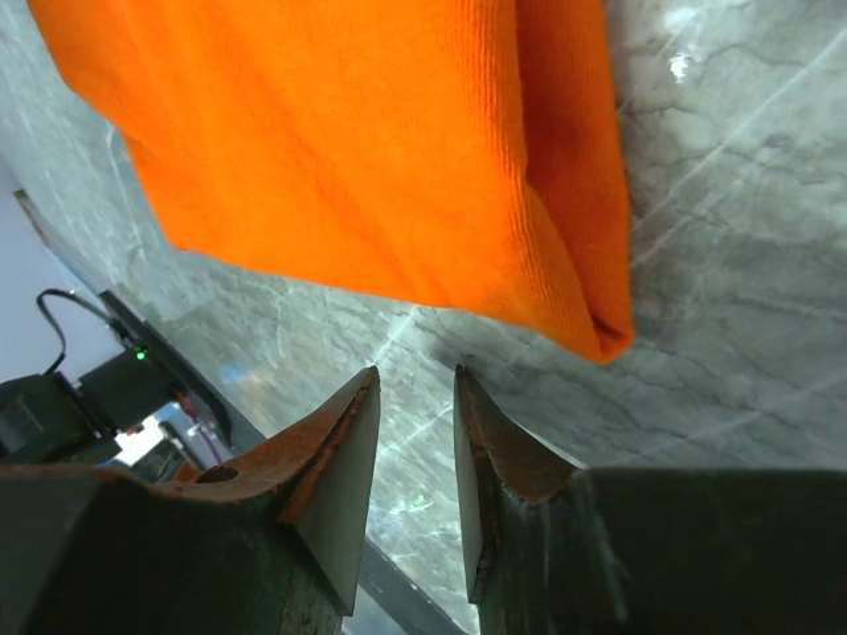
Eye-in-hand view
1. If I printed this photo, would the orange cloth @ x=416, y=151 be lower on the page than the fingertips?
No.
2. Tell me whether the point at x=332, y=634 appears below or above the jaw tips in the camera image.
The point at x=332, y=634 appears below the jaw tips in the camera image.
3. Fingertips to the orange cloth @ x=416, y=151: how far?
0.079 m from the fingertips.
